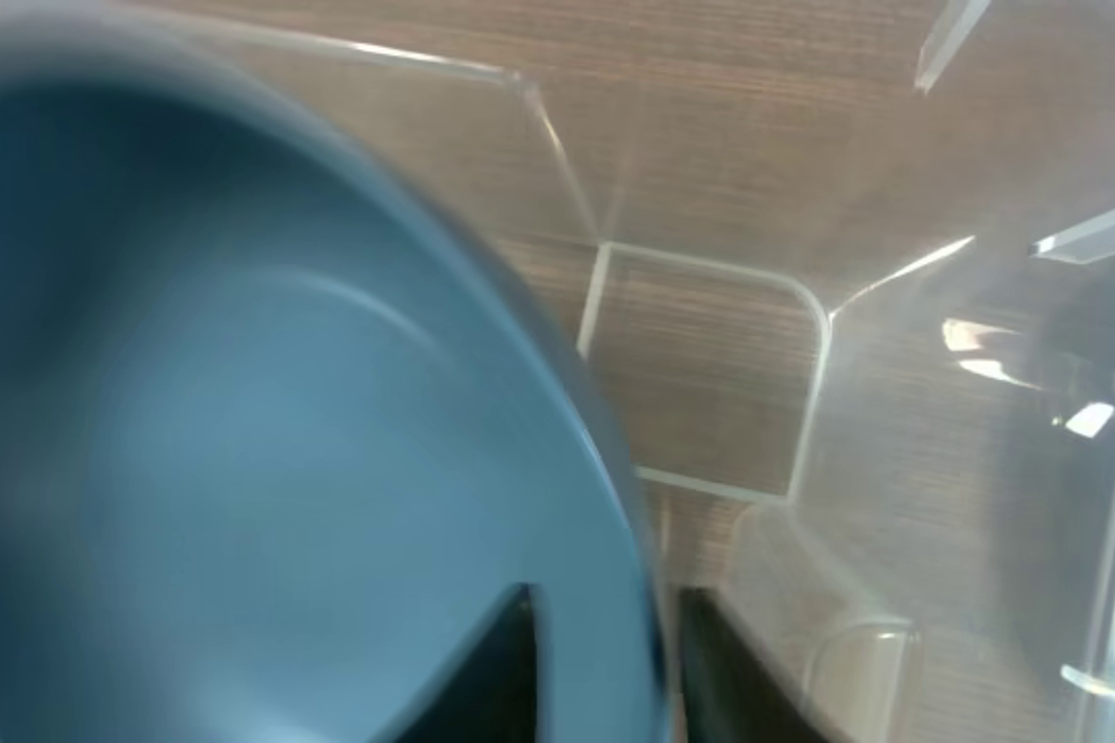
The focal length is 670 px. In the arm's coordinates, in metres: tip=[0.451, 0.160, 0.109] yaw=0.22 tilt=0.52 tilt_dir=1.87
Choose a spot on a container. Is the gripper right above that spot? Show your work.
Container: pixel (862, 213)
Spot straight below the gripper: (642, 515)
Gap right in the image ≈ 0.071 m
Gap up in the image ≈ 0.097 m
Image right, in the arm's axes = (cos(yaw), sin(yaw)) = (cos(0.22), sin(0.22)) = (0.976, 0.218)
Image up, in the arm's axes = (-sin(yaw), cos(yaw)) = (-0.218, 0.976)
Move = gap right × image right + gap up × image up = 0.071 × (0.976, 0.218) + 0.097 × (-0.218, 0.976) = (0.048, 0.110) m
New position = tip + move = (0.451, 0.160) + (0.048, 0.110) = (0.499, 0.270) m
Length of the move = √(0.048² + 0.110²) = 0.120 m
Lined up (within 0.02 m)? 0.120 ≥ 0.02, so no
